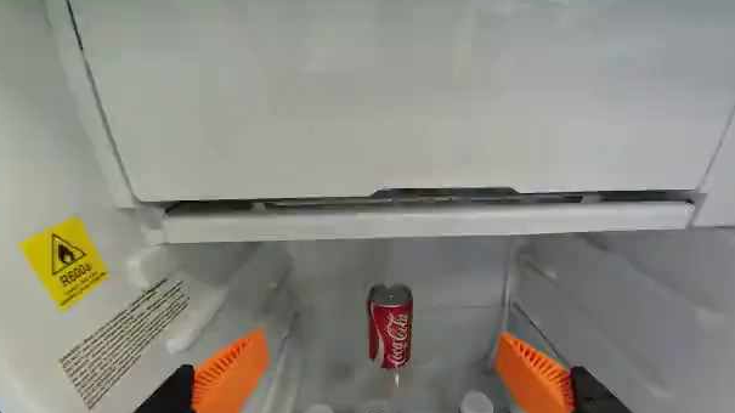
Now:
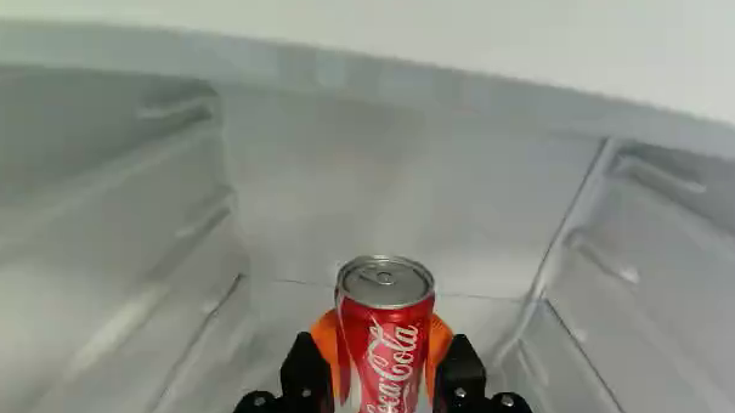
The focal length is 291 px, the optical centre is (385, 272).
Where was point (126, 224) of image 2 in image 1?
[256, 282]
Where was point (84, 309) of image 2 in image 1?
[245, 326]
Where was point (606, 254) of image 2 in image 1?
[539, 263]
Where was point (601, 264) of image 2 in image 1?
[538, 270]
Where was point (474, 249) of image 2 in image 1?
[455, 273]
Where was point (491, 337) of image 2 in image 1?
[482, 337]
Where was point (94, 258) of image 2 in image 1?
[247, 300]
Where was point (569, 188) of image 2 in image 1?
hidden
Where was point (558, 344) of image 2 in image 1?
[526, 332]
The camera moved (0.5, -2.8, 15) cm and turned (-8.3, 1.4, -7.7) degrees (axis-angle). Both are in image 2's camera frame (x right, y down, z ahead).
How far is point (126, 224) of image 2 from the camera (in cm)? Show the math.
Match in image 1: (256, 282)
Lens distortion: small
Corrected for the turn = (256, 282) rotated by (8.3, -1.4, 7.7) degrees = (249, 221)
Shift in x = 249 − 126 = 123 px
Pixels from centre = 249 − 385 = -136 px
Depth = (focal length × move right − pixels from centre × move ahead) ÷ shift = (291 × 0.5 − (-136) × 15) ÷ 123 = (145.5 − (-2040)) ÷ 123 = 2185.5 ÷ 123 = 17.8 cm
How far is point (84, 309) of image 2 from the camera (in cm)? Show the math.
Match in image 1: (245, 326)
Lens distortion: small
Corrected for the turn = (245, 326) rotated by (8.3, -1.4, 7.7) degrees = (235, 264)
Shift in x = 235 − 84 = 151 px
Pixels from centre = 235 − 385 = -150 px
Depth = (focal length × move right − pixels from centre × move ahead) ÷ shift = (291 × 0.5 − (-150) × 15) ÷ 151 = (145.5 − (-2250)) ÷ 151 = 2395.5 ÷ 151 = 15.9 cm
